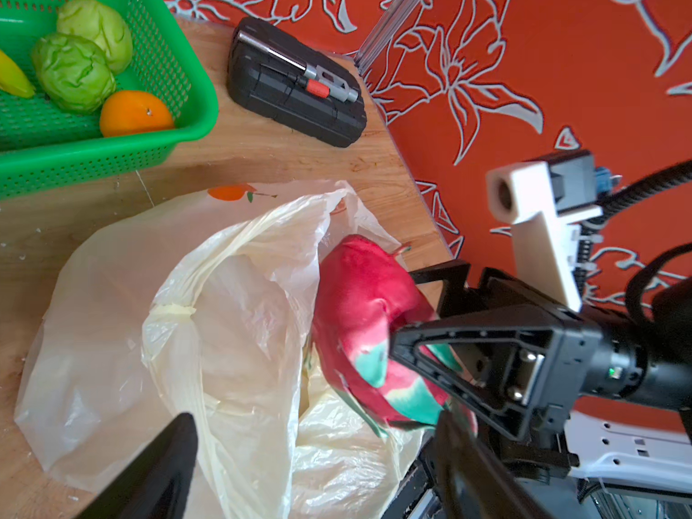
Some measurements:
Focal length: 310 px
1. Not the length, the width: how wide is the black tool case (millimeters)? Roughly is fine. Write numbers in words.
one hundred thirty-eight millimetres
2. What is the maximum extent of the black tool case (millimeters)? Roughly is fine. Write numbers in words.
two hundred forty-seven millimetres
3. Which one is more distant from the lens: the black tool case or the plastic bag at (177, 319)?
the black tool case
